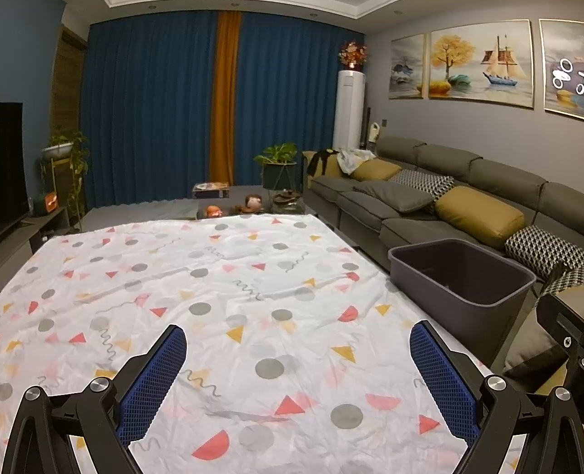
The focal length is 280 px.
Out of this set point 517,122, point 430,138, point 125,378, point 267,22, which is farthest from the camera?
point 267,22

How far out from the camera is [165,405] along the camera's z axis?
0.690 ft

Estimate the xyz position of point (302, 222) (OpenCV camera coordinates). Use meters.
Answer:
(0.027, -0.037, 0.707)

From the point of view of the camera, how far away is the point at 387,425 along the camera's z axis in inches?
8.04

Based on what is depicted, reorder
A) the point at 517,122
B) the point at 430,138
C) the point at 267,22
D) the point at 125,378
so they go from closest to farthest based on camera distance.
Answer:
the point at 125,378
the point at 517,122
the point at 430,138
the point at 267,22

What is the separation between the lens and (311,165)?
9.171 ft

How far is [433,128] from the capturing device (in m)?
2.266

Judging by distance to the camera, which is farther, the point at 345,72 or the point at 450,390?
the point at 345,72

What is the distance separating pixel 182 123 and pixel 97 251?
2796mm

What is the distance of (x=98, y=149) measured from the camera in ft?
8.341

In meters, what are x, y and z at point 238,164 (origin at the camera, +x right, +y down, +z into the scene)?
(-0.639, -0.867, 3.209)

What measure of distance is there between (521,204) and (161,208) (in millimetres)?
3240

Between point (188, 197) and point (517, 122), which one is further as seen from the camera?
point (188, 197)

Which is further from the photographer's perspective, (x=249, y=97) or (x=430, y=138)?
(x=249, y=97)

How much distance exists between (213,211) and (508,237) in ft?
5.325

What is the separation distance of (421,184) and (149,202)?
2874mm

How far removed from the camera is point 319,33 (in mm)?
2837

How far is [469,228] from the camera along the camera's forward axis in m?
1.471

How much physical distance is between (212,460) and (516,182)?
2.023m

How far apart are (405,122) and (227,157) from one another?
2058 mm

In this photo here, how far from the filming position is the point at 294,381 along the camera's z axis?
25.7 centimetres

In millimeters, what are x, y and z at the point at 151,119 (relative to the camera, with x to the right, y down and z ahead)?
(-1591, -1352, 2662)

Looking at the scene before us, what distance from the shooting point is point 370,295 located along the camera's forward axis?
0.414 meters
